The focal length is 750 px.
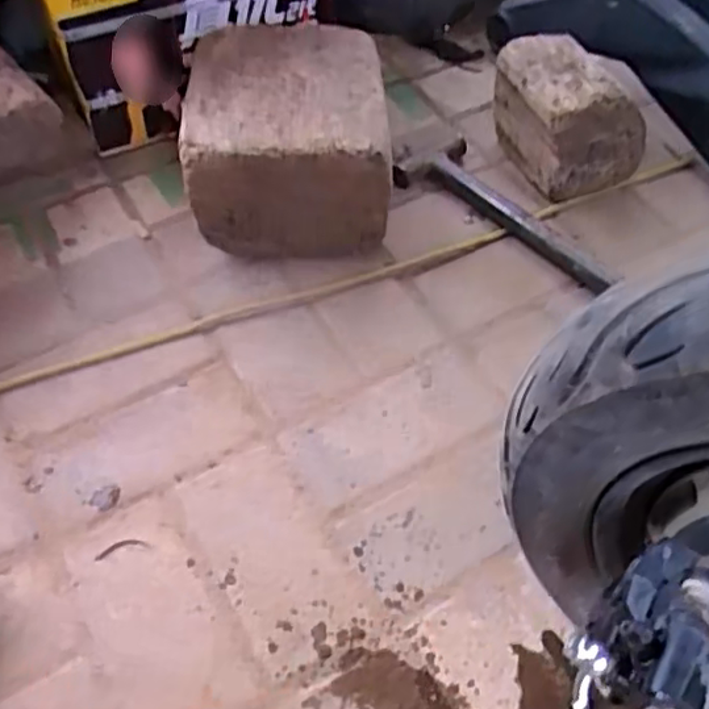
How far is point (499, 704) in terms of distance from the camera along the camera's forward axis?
0.525m

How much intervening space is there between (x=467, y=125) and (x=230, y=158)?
1.132 feet

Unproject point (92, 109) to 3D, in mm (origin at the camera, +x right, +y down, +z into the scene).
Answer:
(-278, -260, 809)

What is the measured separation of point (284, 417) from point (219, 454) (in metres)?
0.065

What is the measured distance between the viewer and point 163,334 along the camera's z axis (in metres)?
0.710

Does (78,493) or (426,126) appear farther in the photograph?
(426,126)

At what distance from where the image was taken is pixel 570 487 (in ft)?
1.260

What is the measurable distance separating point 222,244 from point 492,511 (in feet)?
1.186

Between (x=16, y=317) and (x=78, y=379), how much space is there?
0.088 m

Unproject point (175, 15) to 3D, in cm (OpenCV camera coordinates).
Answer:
(-18.1, -34.3, 77.1)

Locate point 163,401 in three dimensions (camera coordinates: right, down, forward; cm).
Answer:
(-17.1, 4.3, 67.6)

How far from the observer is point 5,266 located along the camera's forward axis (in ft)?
2.484

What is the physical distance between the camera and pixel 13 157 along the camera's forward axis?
788 millimetres

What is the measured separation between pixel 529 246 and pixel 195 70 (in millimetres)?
373

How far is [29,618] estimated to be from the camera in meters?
0.569

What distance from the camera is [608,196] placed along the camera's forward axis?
2.702 ft

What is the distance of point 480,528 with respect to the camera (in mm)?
603

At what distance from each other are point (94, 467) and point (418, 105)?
0.569 m

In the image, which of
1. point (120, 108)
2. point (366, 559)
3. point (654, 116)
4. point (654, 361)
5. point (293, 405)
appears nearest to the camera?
point (654, 361)

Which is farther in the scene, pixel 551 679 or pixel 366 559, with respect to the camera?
pixel 366 559

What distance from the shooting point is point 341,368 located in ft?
2.277

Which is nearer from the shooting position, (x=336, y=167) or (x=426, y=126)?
(x=336, y=167)

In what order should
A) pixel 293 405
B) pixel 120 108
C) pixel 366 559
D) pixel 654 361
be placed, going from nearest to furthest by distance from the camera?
1. pixel 654 361
2. pixel 366 559
3. pixel 293 405
4. pixel 120 108
